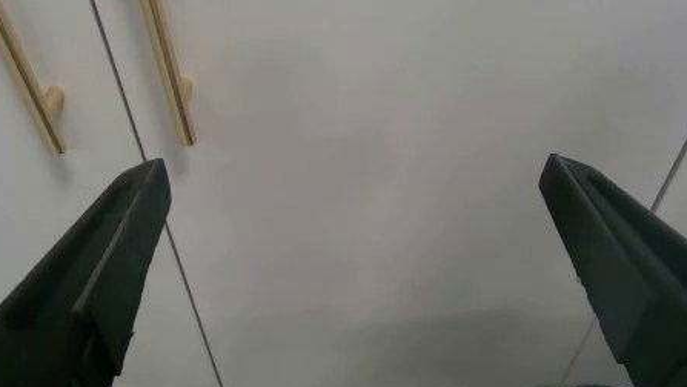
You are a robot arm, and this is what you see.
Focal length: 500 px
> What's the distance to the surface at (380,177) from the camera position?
It's 37.2 cm away.
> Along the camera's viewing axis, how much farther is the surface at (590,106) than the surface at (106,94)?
About 5.3 cm further away.
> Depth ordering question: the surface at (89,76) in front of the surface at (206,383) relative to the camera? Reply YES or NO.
YES
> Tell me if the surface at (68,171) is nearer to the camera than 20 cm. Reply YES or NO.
NO
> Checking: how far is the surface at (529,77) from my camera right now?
Looks like 33.1 cm.
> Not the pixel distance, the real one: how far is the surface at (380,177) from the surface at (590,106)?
That's roughly 15.4 cm.
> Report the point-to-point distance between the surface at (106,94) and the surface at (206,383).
Best guess: 36.2 cm.
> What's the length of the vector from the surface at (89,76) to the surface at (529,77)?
roughly 27.7 cm
